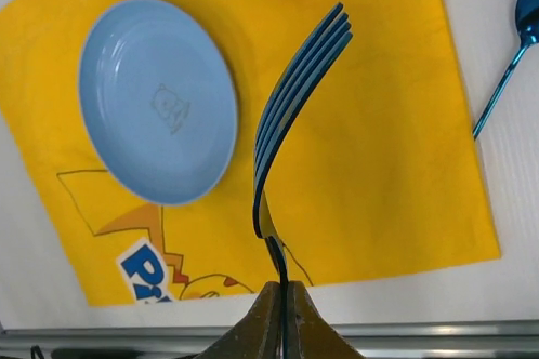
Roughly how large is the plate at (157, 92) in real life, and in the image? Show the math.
Real span ~ 19.8 cm
Opposite edges: (124, 1), (191, 200)
Apparent span = sqrt((191 - 124)**2 + (200 - 1)**2) = 210 px
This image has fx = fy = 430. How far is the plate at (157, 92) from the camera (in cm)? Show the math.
Distance from the camera = focal length * real span / apparent span = 430 * 19.8 / 210 = 40.5 cm
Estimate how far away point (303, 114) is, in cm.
38.1
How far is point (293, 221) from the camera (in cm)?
42.5
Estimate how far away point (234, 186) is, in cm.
44.0
